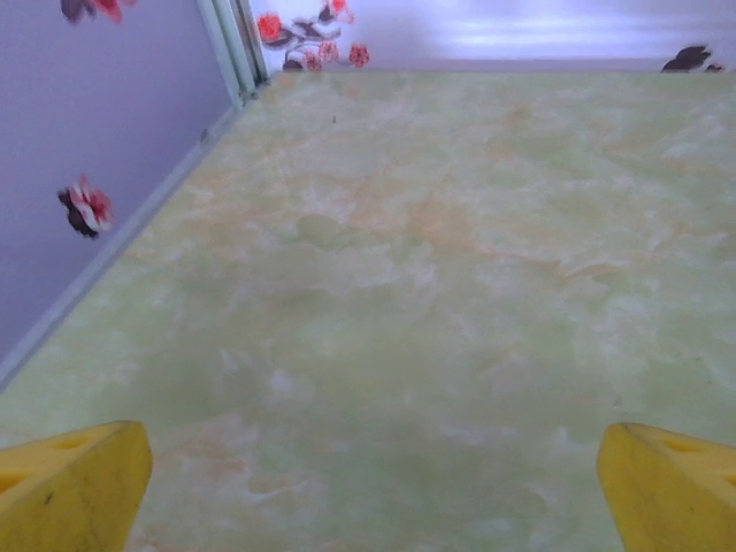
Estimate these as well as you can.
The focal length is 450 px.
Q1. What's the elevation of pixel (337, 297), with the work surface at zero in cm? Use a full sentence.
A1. Pixel (337, 297) is 0.0 cm above the work surface.

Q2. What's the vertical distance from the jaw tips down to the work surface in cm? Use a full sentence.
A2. The fingertips are 8.2 cm off the work surface.

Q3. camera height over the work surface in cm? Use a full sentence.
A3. The camera is 17.2 cm above the work surface.

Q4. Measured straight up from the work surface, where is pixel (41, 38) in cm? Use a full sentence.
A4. Relative to the work surface, the height of pixel (41, 38) is 9.1 cm.

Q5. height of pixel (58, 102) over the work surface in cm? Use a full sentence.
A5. Measured up from the work surface, pixel (58, 102) is at 5.7 cm.

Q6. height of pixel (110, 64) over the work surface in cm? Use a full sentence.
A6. Pixel (110, 64) is 5.9 cm above the work surface.

